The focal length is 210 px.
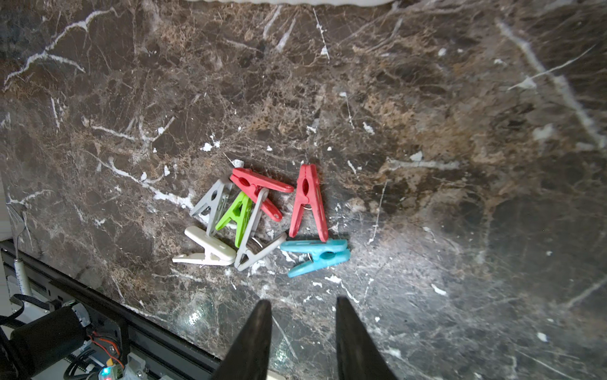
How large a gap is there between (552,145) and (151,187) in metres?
0.331

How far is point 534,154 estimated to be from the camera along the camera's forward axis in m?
0.118

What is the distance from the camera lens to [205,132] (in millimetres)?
200

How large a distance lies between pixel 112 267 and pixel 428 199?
0.391 meters

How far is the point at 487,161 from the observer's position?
0.126 m

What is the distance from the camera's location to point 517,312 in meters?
0.131

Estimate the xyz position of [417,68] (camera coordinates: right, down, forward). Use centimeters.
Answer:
(7.1, -7.0, 13.2)

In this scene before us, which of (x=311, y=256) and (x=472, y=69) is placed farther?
(x=311, y=256)

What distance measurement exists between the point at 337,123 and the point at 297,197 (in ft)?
0.190

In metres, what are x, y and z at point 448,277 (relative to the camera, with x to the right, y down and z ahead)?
(0.098, 0.055, 0.142)

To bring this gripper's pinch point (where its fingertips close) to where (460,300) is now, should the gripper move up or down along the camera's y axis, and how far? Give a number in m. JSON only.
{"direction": "down", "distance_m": 0.019}

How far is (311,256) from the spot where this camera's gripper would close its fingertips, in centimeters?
7.0

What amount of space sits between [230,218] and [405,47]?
18.2cm

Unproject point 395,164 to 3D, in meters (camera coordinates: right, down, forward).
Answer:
(0.063, -0.015, 0.144)

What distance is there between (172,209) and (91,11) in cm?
22.5

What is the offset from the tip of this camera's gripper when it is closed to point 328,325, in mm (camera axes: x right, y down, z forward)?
(22, 58, 86)

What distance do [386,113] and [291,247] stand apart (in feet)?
0.375

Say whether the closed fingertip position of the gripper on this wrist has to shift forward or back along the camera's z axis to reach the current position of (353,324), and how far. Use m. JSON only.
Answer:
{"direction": "back", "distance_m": 0.019}

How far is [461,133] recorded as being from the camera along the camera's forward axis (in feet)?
0.422

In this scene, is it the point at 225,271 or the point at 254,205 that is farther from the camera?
the point at 225,271

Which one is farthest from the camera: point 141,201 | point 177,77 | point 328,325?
point 141,201

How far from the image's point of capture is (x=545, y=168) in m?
0.117

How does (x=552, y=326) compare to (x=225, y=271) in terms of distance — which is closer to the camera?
(x=552, y=326)

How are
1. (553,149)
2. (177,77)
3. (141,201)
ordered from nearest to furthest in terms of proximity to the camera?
(553,149) → (177,77) → (141,201)

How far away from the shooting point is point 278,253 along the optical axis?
0.189 metres

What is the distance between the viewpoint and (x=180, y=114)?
0.209m

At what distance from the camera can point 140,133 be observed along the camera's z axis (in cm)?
23.4
